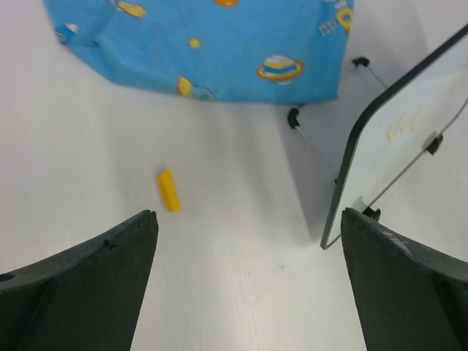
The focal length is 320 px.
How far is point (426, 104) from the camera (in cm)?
27.2
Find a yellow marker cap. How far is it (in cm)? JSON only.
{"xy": [166, 182], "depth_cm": 31.6}
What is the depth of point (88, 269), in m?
0.085
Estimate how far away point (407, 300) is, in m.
0.085
